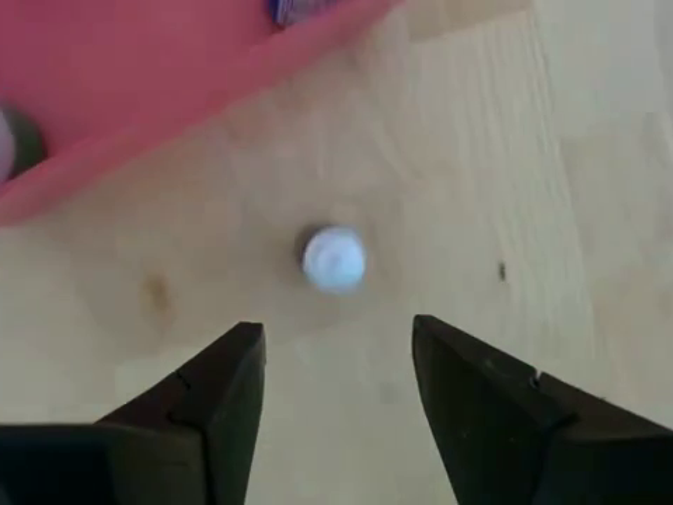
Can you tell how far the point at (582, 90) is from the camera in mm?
188 mm

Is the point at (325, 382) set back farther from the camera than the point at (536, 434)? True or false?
True

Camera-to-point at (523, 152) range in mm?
187 mm

